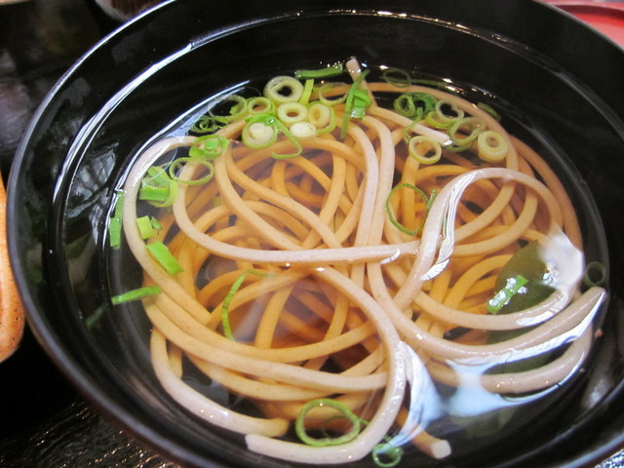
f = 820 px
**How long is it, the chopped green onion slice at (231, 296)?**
close to 0.6in

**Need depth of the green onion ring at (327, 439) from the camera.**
That's 6.4in.

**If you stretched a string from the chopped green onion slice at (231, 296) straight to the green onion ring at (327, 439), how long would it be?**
Estimated: 1.4in.

